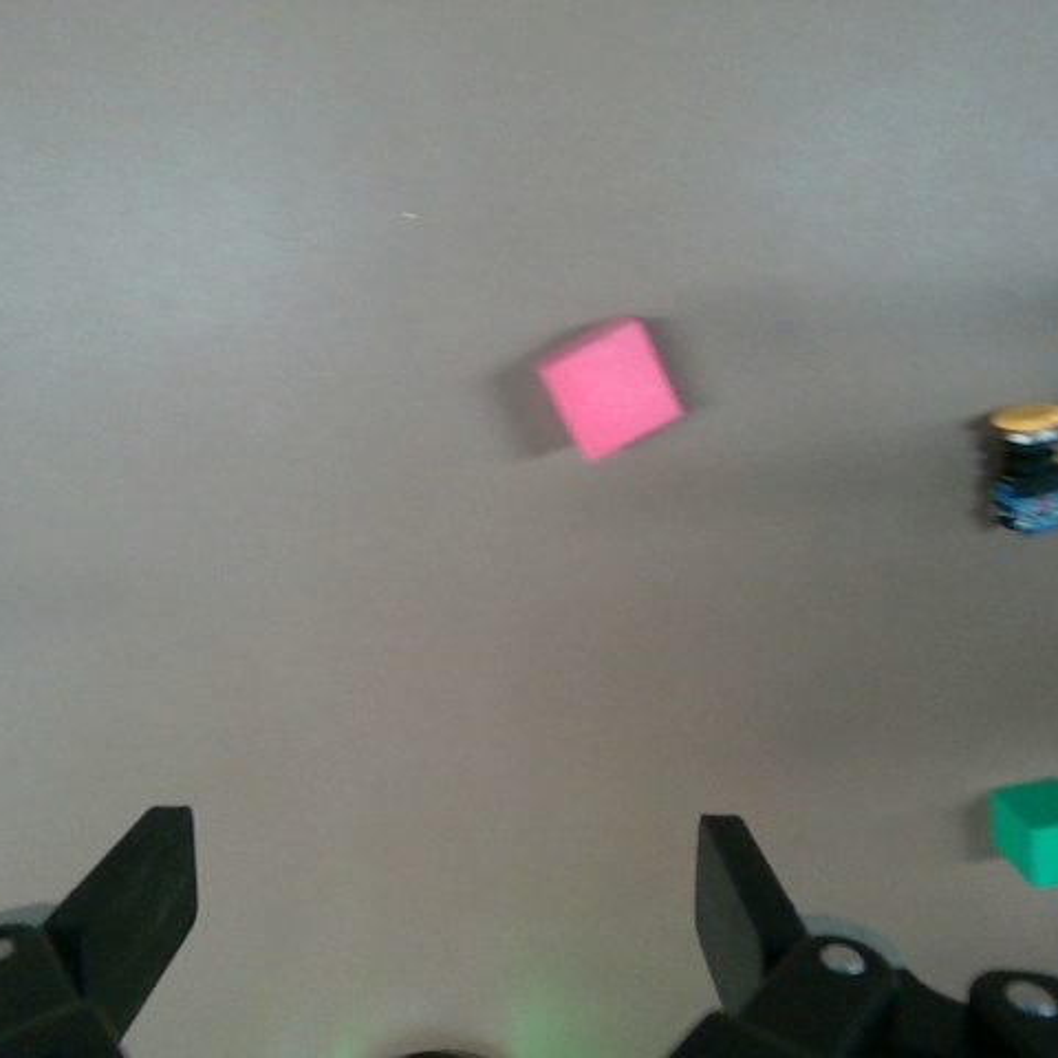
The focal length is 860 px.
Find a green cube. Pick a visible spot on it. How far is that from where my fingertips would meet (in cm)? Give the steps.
Where the fingertips would meet: at (447, 861), depth ~ 16.4 cm
Green cube: at (1050, 832), depth ~ 57.8 cm
Forward = object depth - fingertip depth = 57.8 - 16.4 = 41.4 cm
Right of the fingertips ~ 38.6 cm
Down from the fingertips ~ 13.8 cm
Distance = sqrt(forward**2 + right**2 + down**2) = sqrt(41.4**2 + 38.6**2 + 13.8**2) = 58.3 cm
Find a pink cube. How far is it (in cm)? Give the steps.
Position in the image: (609, 384)
Edge pixels: (583, 333), (636, 440)
Apparent span = sqrt((636 - 583)**2 + (440 - 333)**2) = 119 px
Physical span ~ 6.7 cm
Distance from the camera = focal length * physical span / apparent span = 860 * 6.7 / 119 = 48.4 cm
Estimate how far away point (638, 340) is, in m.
0.467
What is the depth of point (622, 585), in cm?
57.0
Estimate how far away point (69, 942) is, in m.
0.114
